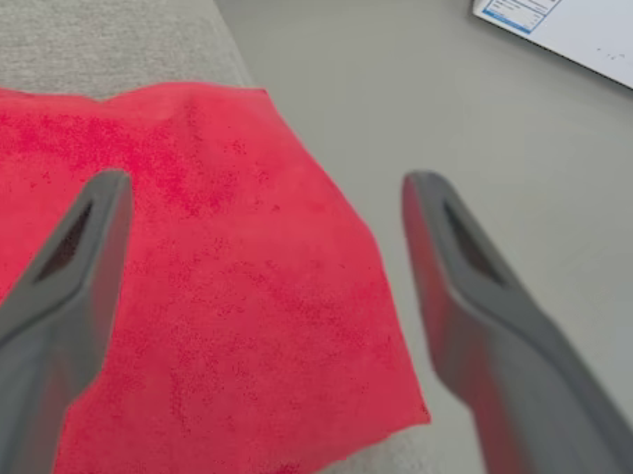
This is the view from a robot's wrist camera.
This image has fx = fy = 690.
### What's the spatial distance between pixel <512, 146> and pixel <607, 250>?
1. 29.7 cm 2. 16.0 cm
2

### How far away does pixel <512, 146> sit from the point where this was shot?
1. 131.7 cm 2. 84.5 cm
2

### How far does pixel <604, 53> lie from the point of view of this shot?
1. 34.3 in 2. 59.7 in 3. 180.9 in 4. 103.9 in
1

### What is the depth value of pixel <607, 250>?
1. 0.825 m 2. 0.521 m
1

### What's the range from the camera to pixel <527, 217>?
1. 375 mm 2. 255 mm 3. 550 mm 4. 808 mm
4

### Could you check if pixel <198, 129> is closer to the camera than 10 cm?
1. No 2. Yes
1

